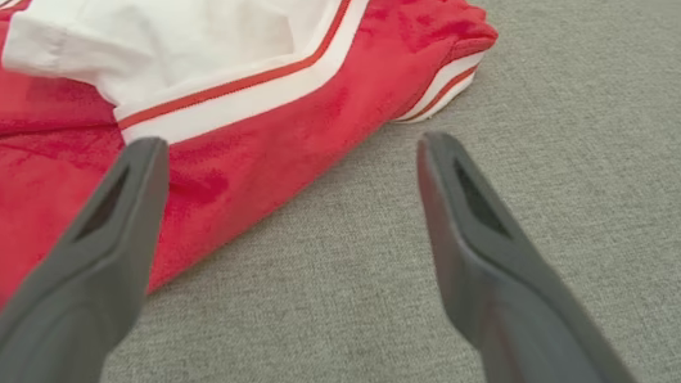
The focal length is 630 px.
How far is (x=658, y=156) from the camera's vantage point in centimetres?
26.0

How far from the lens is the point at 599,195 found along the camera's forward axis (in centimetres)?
24.2

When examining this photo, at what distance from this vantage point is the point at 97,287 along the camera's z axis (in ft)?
0.27

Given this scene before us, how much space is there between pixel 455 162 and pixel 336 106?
0.397 feet

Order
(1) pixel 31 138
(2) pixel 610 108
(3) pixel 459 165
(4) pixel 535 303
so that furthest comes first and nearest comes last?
(2) pixel 610 108, (1) pixel 31 138, (3) pixel 459 165, (4) pixel 535 303

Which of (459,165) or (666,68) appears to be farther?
(666,68)

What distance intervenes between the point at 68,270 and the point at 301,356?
0.12 m

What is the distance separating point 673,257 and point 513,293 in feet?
0.57

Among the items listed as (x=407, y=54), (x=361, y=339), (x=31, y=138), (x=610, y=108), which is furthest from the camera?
(x=610, y=108)

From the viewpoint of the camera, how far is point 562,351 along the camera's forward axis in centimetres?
7.4

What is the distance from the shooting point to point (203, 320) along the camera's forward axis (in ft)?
0.66

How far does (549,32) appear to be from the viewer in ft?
1.06

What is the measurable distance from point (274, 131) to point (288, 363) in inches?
2.83

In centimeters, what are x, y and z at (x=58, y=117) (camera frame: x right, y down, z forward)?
(-10.2, -2.7, 22.4)

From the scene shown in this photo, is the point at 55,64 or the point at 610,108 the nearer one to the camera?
the point at 55,64

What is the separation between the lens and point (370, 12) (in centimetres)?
25.7

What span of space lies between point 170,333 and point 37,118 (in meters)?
0.09

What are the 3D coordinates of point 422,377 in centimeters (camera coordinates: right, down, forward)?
(2.4, 5.4, 19.3)

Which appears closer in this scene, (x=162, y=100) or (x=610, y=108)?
(x=162, y=100)

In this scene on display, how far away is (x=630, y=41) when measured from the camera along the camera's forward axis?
1.067 feet

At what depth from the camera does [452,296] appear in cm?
9.3

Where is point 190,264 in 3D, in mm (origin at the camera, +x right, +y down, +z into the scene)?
(-48, 23, 204)

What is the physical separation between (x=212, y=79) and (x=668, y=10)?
0.29 m
